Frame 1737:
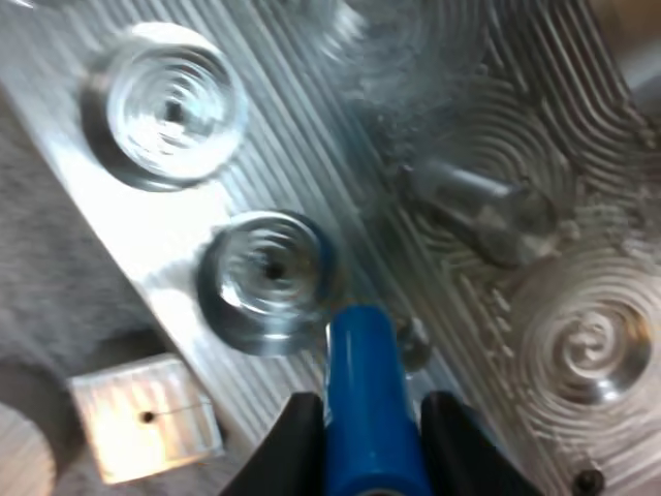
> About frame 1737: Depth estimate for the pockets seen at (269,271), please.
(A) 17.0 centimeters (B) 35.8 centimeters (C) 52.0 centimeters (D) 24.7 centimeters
A
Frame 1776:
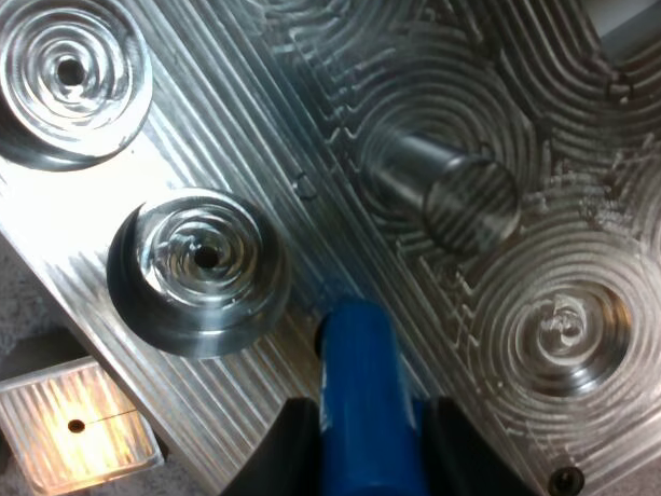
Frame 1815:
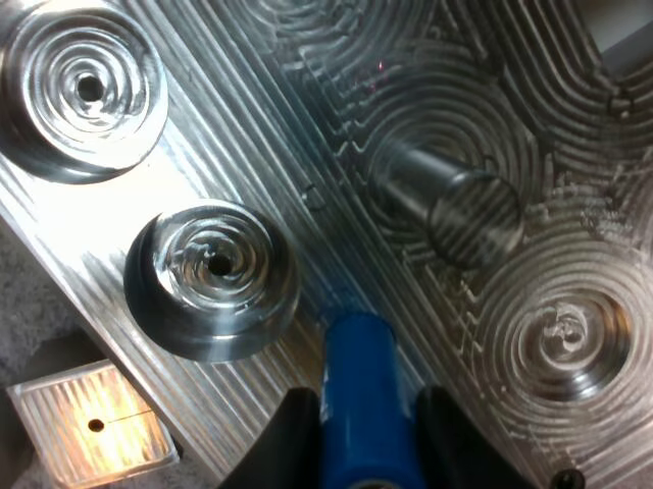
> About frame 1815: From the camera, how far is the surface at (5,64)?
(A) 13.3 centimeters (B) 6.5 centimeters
A
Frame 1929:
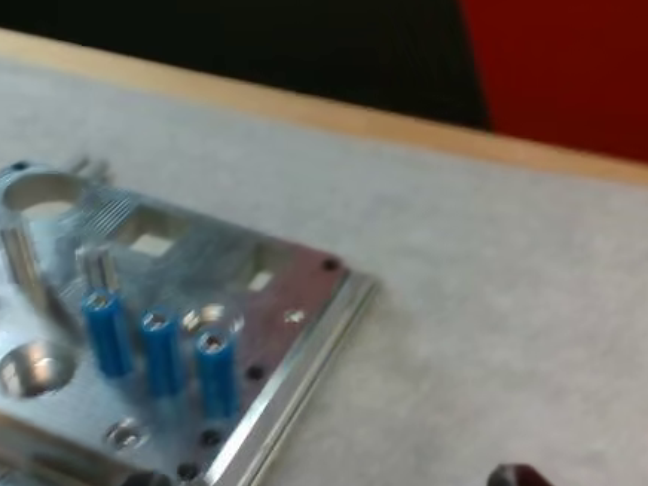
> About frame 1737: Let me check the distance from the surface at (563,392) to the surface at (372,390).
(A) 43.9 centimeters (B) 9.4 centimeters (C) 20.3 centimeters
B
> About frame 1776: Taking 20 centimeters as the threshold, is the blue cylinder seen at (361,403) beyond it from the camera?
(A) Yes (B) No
B
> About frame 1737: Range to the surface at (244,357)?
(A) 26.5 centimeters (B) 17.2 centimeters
B
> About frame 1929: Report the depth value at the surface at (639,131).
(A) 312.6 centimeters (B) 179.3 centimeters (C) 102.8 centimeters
C
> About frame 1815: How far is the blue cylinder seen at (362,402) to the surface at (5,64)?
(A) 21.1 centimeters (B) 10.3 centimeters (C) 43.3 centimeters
B
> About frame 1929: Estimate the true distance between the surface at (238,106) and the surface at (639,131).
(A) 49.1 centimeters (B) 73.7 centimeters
A
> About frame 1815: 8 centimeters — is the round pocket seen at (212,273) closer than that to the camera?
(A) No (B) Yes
A
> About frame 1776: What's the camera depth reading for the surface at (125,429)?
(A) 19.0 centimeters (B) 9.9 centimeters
A
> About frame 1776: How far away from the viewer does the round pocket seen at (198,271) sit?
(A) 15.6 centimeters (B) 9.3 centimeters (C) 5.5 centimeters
A
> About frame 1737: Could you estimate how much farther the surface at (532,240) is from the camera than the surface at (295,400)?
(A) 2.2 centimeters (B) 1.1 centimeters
A
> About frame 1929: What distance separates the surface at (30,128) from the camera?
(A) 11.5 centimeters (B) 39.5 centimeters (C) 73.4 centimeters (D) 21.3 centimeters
C
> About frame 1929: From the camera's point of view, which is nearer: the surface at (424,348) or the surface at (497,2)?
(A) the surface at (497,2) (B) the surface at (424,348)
B
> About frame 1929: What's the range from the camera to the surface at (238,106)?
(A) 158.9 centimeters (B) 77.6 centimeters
B
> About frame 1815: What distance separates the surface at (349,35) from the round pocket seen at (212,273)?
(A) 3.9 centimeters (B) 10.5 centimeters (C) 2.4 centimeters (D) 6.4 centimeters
D
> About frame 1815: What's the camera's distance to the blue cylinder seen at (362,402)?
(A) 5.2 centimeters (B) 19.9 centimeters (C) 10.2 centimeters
C
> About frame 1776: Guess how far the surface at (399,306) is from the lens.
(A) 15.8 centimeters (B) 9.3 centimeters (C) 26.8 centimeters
A
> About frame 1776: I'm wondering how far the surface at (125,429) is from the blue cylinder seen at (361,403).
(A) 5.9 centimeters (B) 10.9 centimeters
B
